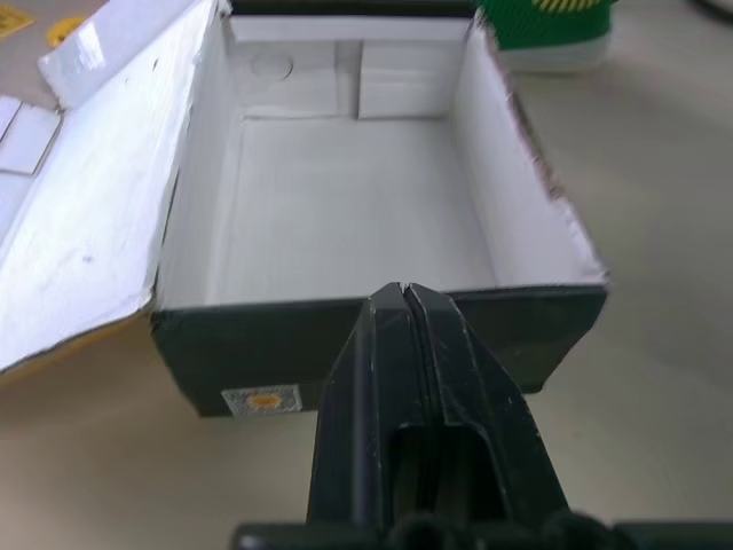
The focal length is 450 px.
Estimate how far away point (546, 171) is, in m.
0.154
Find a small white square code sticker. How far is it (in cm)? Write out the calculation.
Pixel: (266, 400)
Edge pixels: (226, 403), (300, 397)
Apparent size = sqrt((300 - 226)^2 + (403 - 397)^2) = 74 px
True size: about 2.5 cm
Distance = focal length * true size / apparent size = 450 * 2.5 / 74 = 15.2 cm
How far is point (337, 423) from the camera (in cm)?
6.1
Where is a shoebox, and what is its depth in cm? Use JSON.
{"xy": [255, 119], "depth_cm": 26.1}
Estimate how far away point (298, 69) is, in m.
0.239
